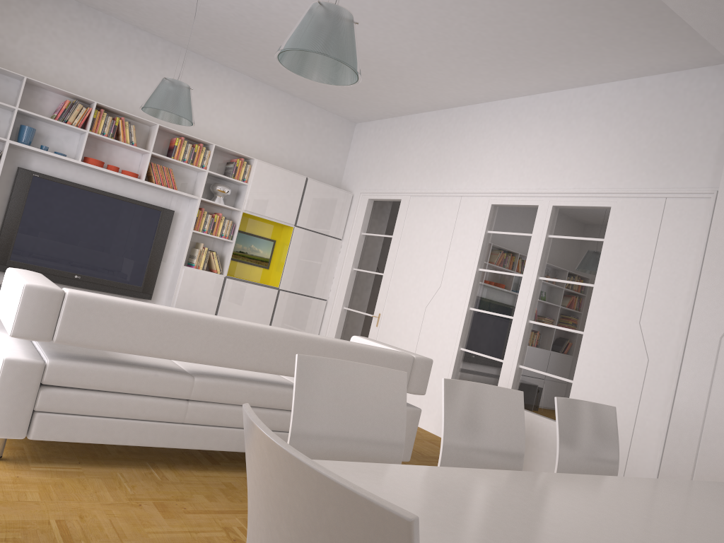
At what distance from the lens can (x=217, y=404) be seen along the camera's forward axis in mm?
3515

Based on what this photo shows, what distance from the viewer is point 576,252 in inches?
214

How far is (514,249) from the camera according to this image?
601 centimetres

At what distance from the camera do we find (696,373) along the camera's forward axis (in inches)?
166

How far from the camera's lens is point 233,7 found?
586cm

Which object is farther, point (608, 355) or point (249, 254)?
point (249, 254)

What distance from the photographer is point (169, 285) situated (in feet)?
24.2

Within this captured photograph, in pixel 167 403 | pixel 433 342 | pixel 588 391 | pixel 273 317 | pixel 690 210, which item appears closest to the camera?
pixel 167 403

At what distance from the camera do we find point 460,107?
707 centimetres

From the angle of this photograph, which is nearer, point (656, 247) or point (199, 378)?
point (199, 378)

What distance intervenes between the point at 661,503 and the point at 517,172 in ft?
14.5

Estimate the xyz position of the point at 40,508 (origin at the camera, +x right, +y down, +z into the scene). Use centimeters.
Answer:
(-132, 103, 258)

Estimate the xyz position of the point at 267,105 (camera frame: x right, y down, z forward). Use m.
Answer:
(-1.21, -1.96, 8.04)

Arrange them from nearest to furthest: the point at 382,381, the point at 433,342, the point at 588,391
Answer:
the point at 382,381
the point at 588,391
the point at 433,342

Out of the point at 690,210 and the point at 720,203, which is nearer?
the point at 720,203

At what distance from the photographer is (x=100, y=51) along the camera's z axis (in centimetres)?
687

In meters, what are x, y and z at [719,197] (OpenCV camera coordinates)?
(2.48, -0.42, 4.35)

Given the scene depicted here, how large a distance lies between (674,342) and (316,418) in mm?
3470

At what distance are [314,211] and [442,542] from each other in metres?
7.01

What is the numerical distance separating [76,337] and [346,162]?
20.0 feet

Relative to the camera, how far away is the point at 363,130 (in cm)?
863

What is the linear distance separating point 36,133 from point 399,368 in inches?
187

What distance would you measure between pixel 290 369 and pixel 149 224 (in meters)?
4.10
